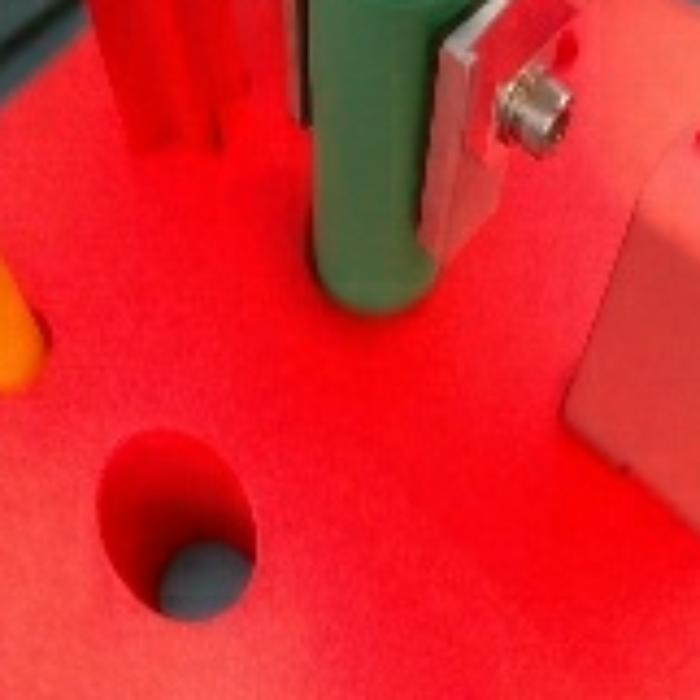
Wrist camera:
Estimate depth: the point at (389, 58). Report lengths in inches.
Around 5 inches.
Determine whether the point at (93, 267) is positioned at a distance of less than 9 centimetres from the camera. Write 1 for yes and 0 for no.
0
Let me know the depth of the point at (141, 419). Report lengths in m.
Around 0.15 metres.
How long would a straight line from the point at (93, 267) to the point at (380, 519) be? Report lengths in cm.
Around 9 centimetres.
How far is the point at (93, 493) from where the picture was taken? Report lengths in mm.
Around 144 millimetres.
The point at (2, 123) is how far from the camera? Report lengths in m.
Around 0.19 metres.
